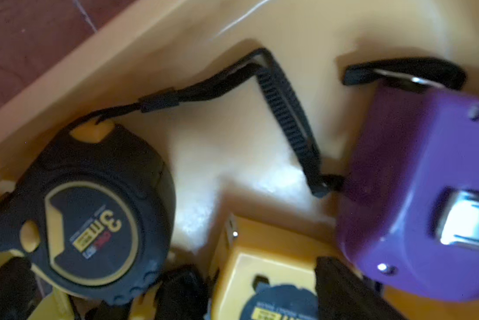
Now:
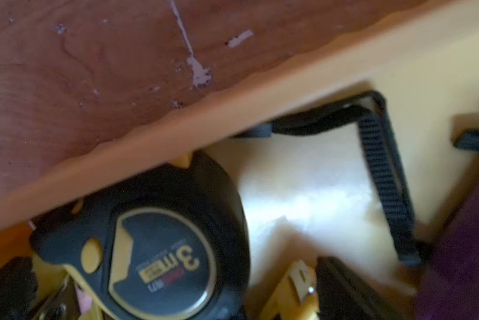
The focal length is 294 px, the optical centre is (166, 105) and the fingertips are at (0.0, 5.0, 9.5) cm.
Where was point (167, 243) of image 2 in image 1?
[90, 212]
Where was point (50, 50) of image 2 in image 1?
out of view
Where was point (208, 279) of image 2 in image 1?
[132, 237]
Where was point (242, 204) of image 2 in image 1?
[173, 171]
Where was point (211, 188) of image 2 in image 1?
[118, 155]
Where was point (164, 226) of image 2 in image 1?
[85, 197]
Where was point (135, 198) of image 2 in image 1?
[56, 177]
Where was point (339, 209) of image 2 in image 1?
[259, 160]
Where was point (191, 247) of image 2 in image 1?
[112, 210]
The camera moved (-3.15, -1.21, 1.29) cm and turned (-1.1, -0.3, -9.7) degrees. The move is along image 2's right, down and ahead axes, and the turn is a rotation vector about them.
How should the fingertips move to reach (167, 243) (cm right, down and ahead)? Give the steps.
Same point in image 1: (90, 212)
Lens distortion: small
With the camera's turn undone = (90, 212) rotated by (1.1, 0.3, 9.7) degrees = (76, 191)
Parallax in x = 76 − 167 = -91 px
Pixels from centre = 76 − 166 = -90 px
Depth = (focal length × move right − pixels from centre × move ahead) ÷ parallax = (294 × (-3.15) − (-90) × 1.29) ÷ (-91) = (-926.1 − (-116.1)) ÷ (-91) = -810 ÷ (-91) = 8.9 cm
Right of the camera ≈ 0.0 cm
Down from the camera ≈ 3.9 cm
From the fingertips = (right, down, depth) − fingertips = (0.0, 3.9, 8.9) − (0.0, 5.0, 9.5) = (0.0, -1.1, -0.6) cm
Is that point where the fingertips would close? maybe
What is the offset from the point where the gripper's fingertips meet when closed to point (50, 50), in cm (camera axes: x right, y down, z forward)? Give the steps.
Same point in image 1: out of view, so can't triangulate
Estimated depth ≈ 12.1 cm
Right of the camera ≈ -4.8 cm
Down from the camera ≈ -2.1 cm
From the fingertips = (right, down, depth) − fingertips = (-4.8, -2.1, 12.1) − (0.0, 5.0, 9.5) = (-4.8, -7.1, 2.6) cm
Is that point where the fingertips would close? no
